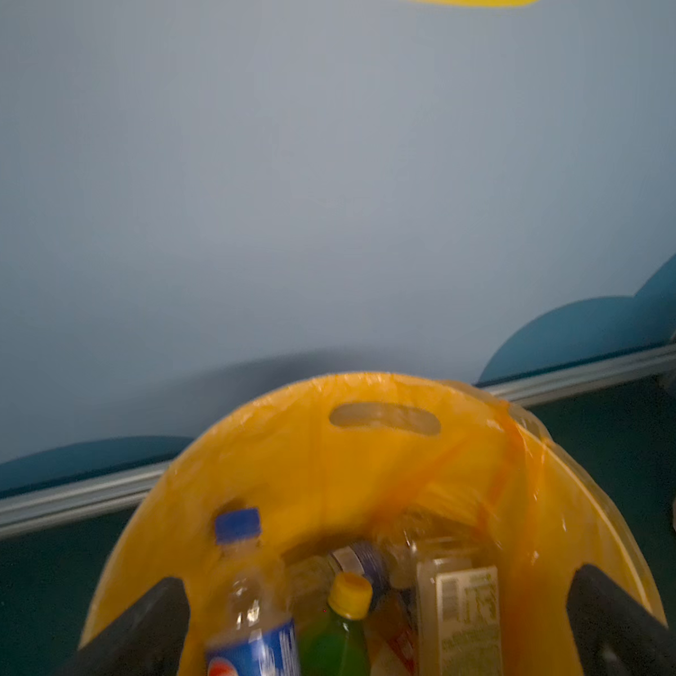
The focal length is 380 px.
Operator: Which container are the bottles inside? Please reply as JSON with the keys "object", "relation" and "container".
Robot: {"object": "bottles", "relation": "in", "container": "bin with a yellow-orange liner"}
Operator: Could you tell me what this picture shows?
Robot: A bin with a yellow-orange liner holds empty-looking drink bottles and other packaging, standing near a pale blue-grey wall.
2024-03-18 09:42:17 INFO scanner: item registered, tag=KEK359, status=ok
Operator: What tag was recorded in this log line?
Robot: The recorded tag is KEK359.
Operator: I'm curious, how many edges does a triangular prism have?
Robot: A triangular prism has nine edges.
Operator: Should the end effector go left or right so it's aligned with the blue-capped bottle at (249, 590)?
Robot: To line up with the blue-capped bottle at (249, 590), the gripper must shift left.
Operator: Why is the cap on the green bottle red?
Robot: It isn't red; it's yellow.
